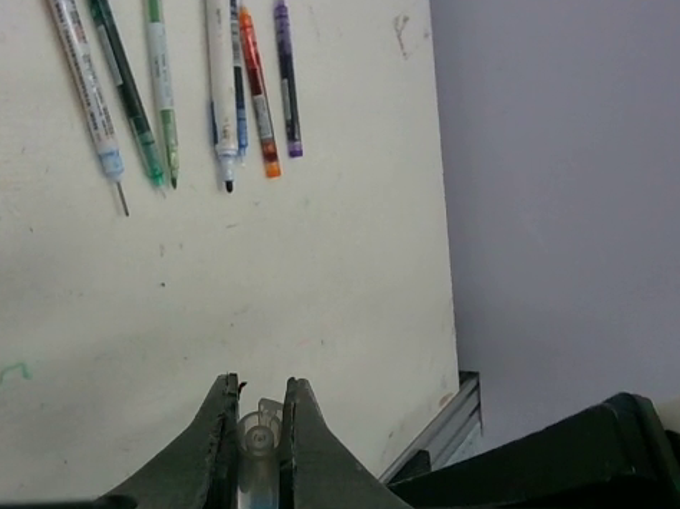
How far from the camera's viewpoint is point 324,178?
476mm

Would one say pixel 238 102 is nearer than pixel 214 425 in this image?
No

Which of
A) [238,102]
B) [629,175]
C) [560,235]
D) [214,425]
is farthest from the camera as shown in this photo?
[560,235]

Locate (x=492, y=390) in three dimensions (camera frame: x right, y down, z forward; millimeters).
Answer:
(213, 191, 783)

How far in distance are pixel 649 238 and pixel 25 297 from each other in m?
0.643

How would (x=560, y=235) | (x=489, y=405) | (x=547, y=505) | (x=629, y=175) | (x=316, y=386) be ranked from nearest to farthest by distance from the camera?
1. (x=547, y=505)
2. (x=316, y=386)
3. (x=629, y=175)
4. (x=560, y=235)
5. (x=489, y=405)

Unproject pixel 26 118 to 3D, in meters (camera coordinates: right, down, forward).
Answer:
(-0.147, -0.064, 0.256)

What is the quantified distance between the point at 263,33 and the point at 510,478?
353 mm

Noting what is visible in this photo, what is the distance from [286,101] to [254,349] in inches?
7.33

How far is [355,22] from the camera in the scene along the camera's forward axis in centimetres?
52.7

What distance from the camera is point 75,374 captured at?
0.271 meters

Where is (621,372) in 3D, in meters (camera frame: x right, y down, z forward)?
(0.345, 0.145, 0.695)

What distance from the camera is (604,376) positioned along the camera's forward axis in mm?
707

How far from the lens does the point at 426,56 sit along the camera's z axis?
670 mm

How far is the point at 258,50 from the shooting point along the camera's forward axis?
0.406 m

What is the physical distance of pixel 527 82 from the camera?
2.257 feet

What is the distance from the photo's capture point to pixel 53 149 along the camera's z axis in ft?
0.875

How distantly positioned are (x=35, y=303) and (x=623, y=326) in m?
0.651

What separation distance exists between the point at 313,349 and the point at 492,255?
0.374 m

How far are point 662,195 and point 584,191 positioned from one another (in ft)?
0.259

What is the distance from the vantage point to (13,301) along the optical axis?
0.808ft

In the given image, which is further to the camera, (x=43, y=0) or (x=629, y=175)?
(x=629, y=175)

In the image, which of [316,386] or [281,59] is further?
[316,386]
